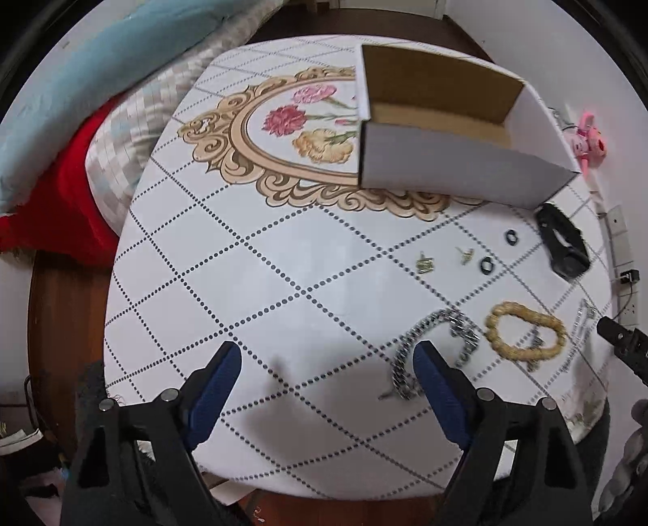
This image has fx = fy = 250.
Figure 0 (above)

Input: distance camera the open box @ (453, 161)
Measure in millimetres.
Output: about 137 millimetres
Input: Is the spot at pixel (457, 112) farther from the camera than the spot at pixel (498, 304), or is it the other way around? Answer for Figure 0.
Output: the spot at pixel (457, 112)
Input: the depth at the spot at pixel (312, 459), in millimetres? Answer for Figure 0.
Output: about 141 millimetres
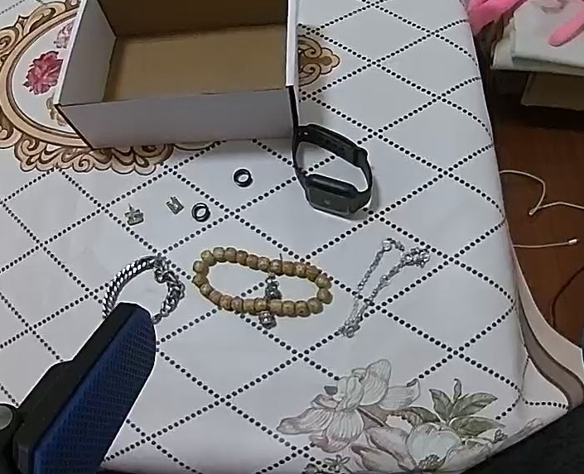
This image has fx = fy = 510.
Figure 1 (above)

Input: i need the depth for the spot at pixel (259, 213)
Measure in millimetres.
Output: about 377 millimetres
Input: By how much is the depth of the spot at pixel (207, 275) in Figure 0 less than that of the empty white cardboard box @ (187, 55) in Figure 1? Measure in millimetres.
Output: 244 millimetres
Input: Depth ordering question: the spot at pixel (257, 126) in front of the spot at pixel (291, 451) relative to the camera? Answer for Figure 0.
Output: no
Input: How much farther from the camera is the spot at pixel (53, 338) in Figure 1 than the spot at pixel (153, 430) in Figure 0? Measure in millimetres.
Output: 313 millimetres
